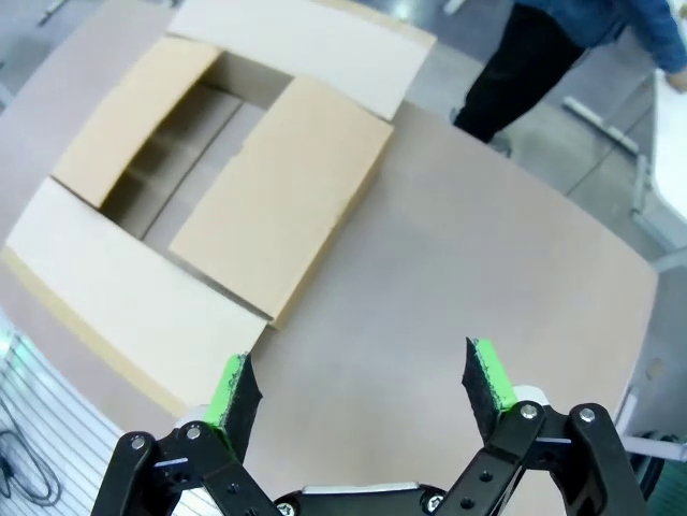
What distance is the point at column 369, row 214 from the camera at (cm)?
It's about 49.4 cm away.
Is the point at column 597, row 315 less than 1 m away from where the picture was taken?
Yep
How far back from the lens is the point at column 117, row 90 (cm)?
I'd estimate 41.4 cm.
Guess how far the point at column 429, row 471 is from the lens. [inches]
Roughly 16.5 in.
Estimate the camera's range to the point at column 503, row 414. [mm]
It's about 97 mm away.
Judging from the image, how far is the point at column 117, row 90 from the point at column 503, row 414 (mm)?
About 536 mm.
